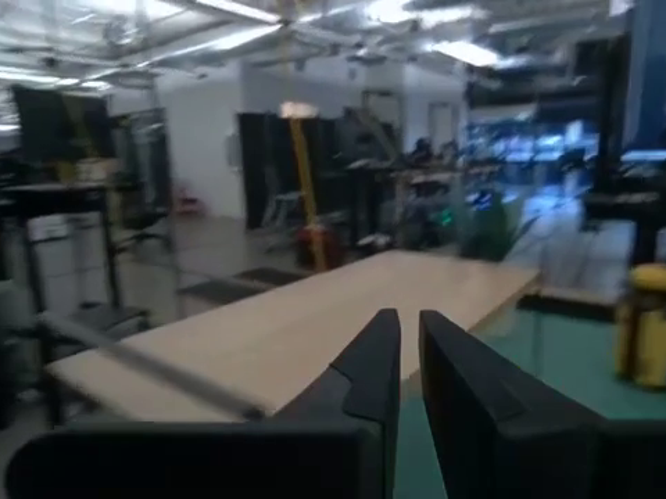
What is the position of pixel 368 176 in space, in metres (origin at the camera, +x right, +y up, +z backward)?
(0.341, 0.687, -4.247)

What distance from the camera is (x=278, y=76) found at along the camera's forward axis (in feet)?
16.15

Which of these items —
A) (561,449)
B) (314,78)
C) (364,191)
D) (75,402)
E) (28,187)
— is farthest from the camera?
(314,78)

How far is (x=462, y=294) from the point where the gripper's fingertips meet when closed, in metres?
0.30

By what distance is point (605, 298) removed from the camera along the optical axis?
0.73m

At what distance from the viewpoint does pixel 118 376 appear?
0.27m

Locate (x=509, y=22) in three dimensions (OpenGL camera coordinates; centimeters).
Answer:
(166.0, 213.0, -408.7)

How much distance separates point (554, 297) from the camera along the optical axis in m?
0.74

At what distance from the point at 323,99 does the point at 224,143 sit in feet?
4.02

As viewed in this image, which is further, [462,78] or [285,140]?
[285,140]

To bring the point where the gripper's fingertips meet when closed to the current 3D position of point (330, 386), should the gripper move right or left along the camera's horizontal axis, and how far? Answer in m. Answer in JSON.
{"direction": "left", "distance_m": 0.019}

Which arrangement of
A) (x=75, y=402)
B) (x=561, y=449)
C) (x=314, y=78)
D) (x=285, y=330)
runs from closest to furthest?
(x=561, y=449) → (x=75, y=402) → (x=285, y=330) → (x=314, y=78)

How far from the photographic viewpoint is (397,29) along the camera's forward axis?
450.8 centimetres

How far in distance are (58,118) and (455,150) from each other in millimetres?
3350

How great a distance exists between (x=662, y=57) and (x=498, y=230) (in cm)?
92.3

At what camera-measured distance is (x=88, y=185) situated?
2.67 meters

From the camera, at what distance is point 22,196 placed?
264.4cm

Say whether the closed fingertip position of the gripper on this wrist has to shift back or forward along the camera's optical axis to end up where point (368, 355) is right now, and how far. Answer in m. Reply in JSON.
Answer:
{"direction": "back", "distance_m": 0.029}

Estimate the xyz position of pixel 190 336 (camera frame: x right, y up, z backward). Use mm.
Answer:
(-101, -62, -328)

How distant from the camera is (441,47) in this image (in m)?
4.39

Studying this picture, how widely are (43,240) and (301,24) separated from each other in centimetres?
320.2

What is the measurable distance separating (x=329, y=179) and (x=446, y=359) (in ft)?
14.32

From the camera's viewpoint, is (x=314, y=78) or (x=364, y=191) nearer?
(x=364, y=191)

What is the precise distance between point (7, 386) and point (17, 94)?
142.4 centimetres

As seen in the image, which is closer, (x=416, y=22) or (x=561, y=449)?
(x=561, y=449)

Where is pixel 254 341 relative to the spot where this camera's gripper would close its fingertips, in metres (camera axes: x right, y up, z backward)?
(-0.072, -0.044, -0.207)

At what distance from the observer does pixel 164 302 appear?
3311 mm
